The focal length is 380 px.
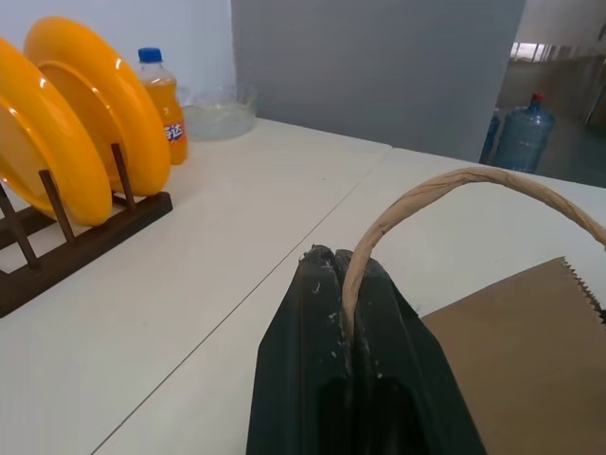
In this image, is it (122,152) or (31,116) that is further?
(122,152)

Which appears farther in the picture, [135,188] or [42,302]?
[135,188]

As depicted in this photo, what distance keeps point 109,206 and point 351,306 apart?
33.5 centimetres

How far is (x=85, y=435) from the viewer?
233mm

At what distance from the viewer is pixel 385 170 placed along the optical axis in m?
0.561

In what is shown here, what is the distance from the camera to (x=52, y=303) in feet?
1.062

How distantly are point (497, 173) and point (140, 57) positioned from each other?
51.9cm

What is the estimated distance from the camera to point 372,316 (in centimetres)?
6.4

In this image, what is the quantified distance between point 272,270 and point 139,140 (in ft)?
0.578

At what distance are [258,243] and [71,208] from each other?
0.592 feet

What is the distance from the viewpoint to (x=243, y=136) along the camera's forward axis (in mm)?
679

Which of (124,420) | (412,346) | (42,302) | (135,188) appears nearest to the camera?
(412,346)

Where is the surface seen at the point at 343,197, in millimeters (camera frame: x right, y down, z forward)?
(53, -44, 487)

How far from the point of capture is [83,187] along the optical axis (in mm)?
309

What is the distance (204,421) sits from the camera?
241mm

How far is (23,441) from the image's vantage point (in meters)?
0.229

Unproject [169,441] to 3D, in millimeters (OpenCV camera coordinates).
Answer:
(-82, 130, 231)

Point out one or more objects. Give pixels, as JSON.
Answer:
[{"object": "bag", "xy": [515, 360]}]
